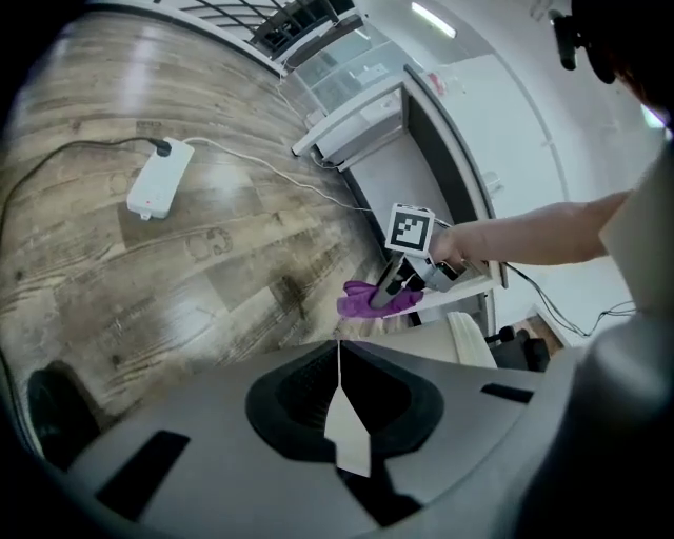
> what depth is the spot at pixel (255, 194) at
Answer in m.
~0.451 m
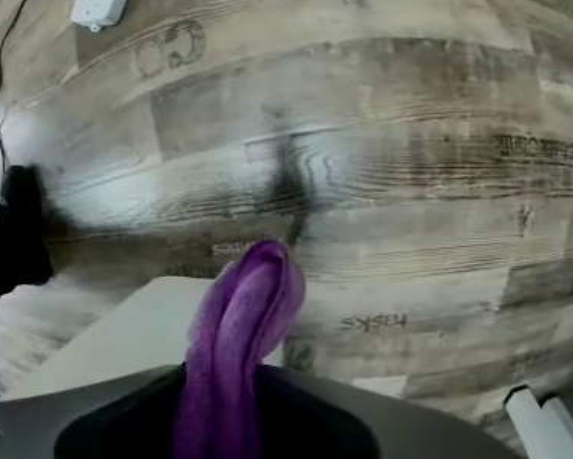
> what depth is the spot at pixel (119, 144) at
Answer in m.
~0.281 m
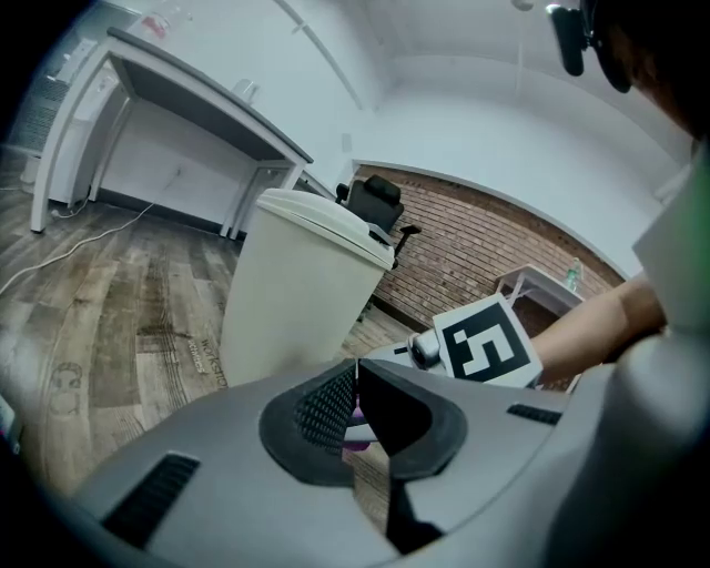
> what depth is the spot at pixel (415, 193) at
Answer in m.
~1.539 m
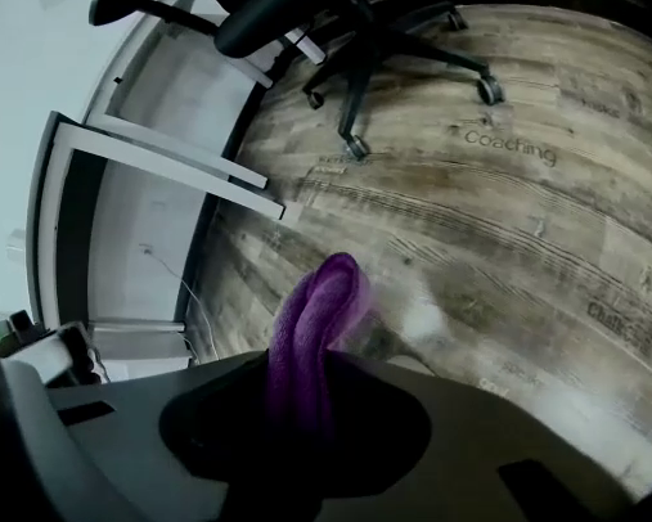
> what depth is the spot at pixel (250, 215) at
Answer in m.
~0.849 m
